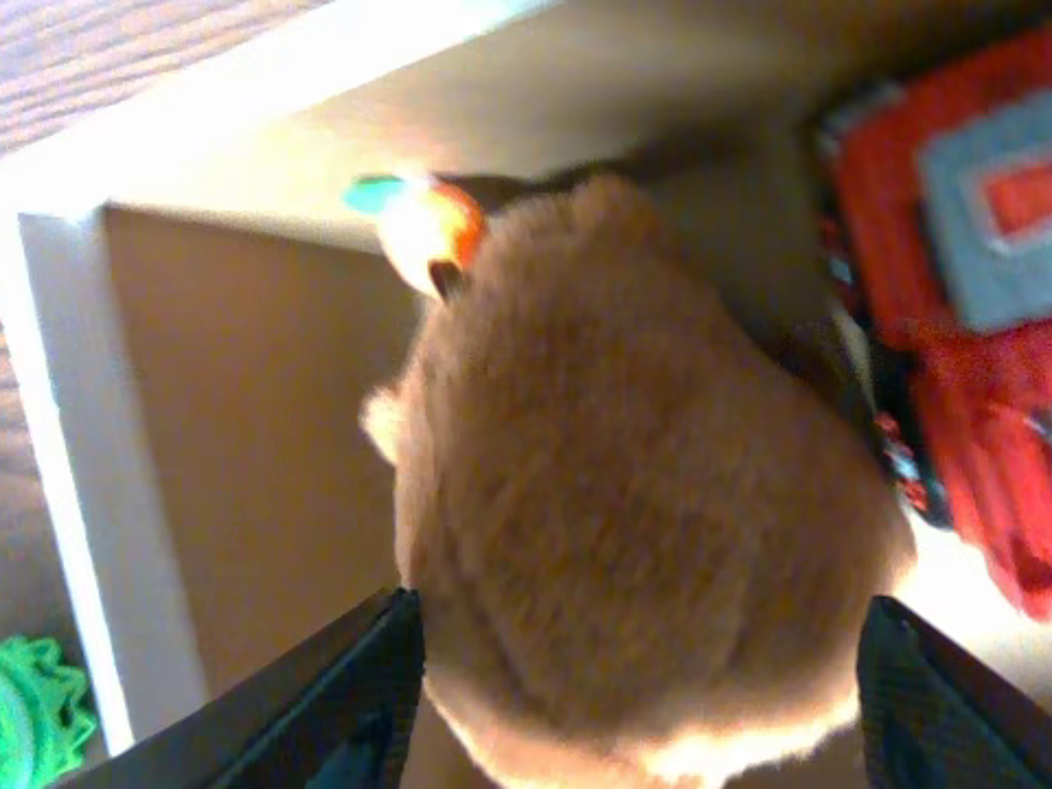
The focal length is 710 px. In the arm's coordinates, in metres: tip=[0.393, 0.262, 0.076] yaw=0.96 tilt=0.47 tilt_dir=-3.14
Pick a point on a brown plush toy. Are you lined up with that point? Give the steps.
Brown plush toy: pixel (654, 544)
Spot straight below the gripper: (629, 652)
Offset right in the picture ≈ 0.002 m
Offset up in the picture ≈ 0.014 m
Picture right, in the arm's axes = (cos(yaw), sin(yaw)) = (cos(0.96), sin(0.96)) = (0.574, 0.819)
Picture up, in the arm's axes = (-sin(yaw), cos(yaw)) = (-0.819, 0.574)
Move = offset right · picture right + offset up · picture up = 0.002 · (0.574, 0.819) + 0.014 · (-0.819, 0.574) = (-0.010, 0.010) m
Goal = tip + move = (0.393, 0.262) + (-0.010, 0.010) = (0.383, 0.272) m
Length of the move = √((-0.010)² + 0.010²) = 0.014 m
Lined up (within 0.02 m)? 0.014 < 0.02, so yes
